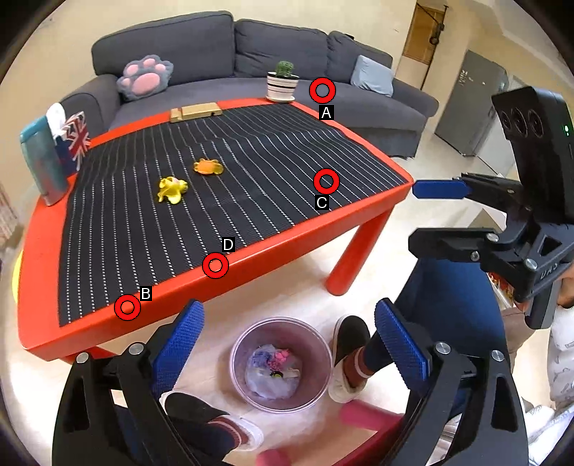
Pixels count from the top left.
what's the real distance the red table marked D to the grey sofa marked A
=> 1.099 m.
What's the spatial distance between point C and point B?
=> 0.308 m.
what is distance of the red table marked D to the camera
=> 0.206 m.
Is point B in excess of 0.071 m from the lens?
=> Yes.
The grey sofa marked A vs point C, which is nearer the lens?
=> Point C.
